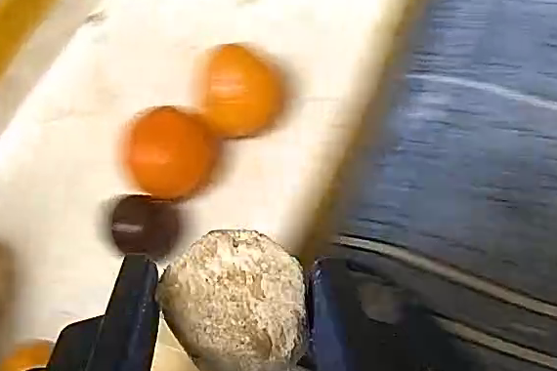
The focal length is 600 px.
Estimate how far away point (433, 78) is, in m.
0.21
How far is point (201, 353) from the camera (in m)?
0.11
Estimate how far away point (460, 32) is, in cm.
22.2
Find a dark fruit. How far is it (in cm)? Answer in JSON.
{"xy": [147, 225], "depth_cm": 20.4}
